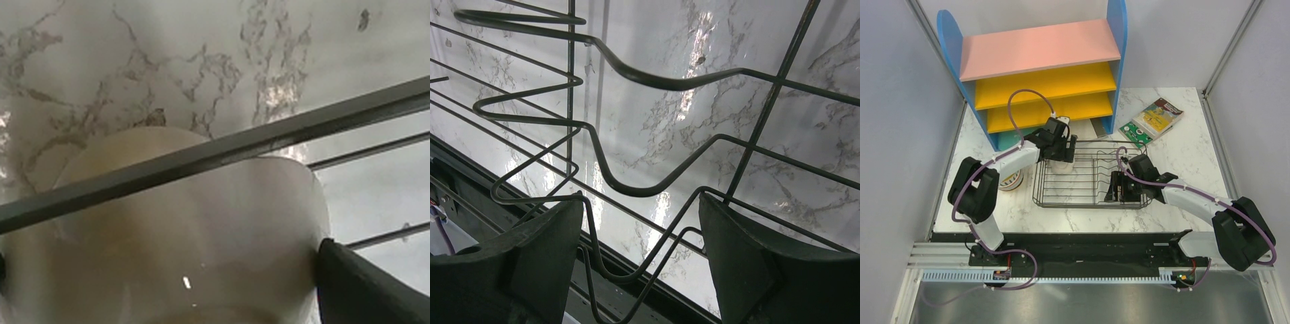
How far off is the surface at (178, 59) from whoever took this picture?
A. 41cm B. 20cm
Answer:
B
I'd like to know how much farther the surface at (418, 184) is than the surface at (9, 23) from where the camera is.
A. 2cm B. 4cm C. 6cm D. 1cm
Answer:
B
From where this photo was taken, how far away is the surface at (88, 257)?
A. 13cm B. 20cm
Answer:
A
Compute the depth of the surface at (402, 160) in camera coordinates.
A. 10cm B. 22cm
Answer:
B
